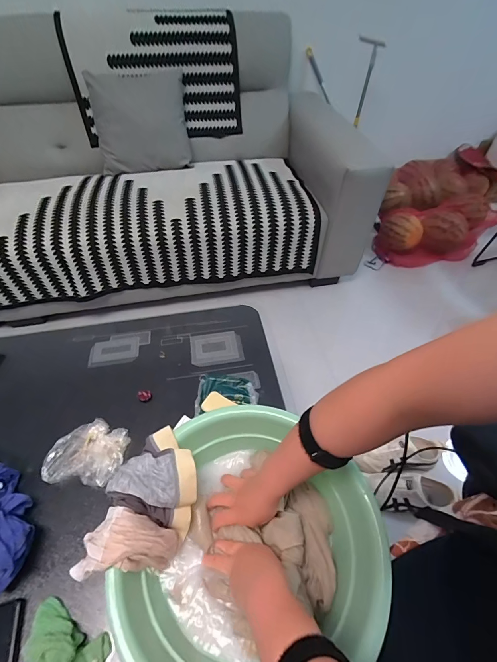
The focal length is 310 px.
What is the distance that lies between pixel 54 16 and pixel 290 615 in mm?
1684

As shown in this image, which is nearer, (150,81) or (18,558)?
(18,558)

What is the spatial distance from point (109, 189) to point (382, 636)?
141.5 cm

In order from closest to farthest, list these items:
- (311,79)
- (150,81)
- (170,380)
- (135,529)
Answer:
(135,529) → (170,380) → (150,81) → (311,79)

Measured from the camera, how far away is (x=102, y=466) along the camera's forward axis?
0.562 meters

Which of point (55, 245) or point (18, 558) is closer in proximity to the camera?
point (18, 558)

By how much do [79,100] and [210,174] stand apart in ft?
1.818

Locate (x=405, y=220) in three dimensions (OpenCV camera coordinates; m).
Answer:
(0.813, -0.571, 1.626)

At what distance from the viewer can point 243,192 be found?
1.216 meters

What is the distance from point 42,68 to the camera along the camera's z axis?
1147mm

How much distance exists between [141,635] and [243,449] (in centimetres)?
26.3

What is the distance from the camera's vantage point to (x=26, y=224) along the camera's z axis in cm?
110.4

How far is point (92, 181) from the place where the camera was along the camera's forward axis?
127.9cm

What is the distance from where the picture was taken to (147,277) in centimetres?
124.9

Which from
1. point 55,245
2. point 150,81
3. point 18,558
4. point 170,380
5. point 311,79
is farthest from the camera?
point 311,79

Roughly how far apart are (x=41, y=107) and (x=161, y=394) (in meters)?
1.308

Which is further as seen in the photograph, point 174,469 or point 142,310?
point 142,310

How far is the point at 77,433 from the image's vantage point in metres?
0.605

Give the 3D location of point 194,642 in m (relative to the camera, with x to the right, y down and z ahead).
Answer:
(-0.070, 0.402, 0.405)

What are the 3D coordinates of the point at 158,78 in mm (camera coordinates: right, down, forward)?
(-356, -998, 1239)

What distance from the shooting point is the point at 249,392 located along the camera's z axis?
0.663m

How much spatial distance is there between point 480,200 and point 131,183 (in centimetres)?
190.9

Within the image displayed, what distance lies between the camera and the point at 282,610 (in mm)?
297
